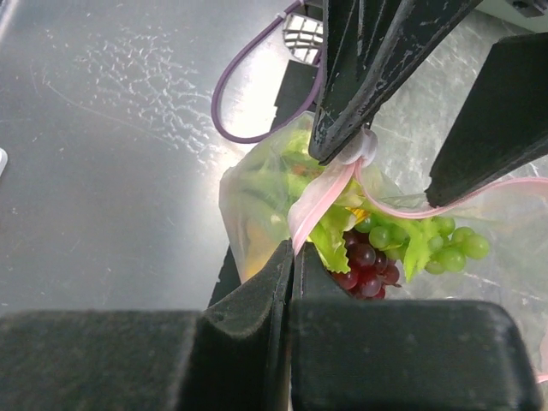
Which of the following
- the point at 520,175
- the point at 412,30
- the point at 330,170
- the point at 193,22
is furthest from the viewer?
the point at 193,22

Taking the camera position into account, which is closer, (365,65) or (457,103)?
(365,65)

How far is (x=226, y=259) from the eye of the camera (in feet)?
1.51

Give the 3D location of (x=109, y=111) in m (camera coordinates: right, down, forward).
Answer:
(-0.208, -0.119, 0.494)

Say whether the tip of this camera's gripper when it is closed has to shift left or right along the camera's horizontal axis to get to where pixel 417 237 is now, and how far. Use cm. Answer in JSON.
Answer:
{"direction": "right", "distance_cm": 6.2}

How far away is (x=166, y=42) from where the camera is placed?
0.50 metres

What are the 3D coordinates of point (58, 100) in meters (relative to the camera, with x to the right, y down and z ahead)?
(-0.273, -0.134, 0.501)

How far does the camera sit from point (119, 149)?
0.49 metres

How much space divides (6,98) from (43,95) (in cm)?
4.7

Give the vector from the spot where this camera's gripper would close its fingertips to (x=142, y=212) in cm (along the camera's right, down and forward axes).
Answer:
(-17.1, -0.9, 32.9)

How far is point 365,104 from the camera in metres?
0.11

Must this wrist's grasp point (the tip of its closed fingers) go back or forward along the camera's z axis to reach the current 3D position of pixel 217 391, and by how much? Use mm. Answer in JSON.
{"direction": "back", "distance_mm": 107}

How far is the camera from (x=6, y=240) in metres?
0.49

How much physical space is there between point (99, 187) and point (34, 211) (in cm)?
8.5

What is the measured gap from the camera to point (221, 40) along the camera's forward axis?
49.1 centimetres

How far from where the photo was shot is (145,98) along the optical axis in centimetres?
49.2

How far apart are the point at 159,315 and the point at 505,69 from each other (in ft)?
0.53

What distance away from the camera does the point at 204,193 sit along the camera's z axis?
47.5 cm

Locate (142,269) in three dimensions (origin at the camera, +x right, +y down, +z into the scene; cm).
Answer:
(-15.8, 7.8, 47.1)

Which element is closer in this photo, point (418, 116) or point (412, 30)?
point (412, 30)

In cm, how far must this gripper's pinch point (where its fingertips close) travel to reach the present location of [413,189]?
35.4

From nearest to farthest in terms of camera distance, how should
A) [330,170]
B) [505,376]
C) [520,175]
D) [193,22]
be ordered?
[505,376], [330,170], [520,175], [193,22]

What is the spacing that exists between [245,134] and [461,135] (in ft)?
1.14

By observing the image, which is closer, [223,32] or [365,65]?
[365,65]

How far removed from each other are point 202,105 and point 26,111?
8.78 inches

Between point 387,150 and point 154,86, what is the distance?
1.017 feet

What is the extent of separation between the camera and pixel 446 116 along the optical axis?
463 mm
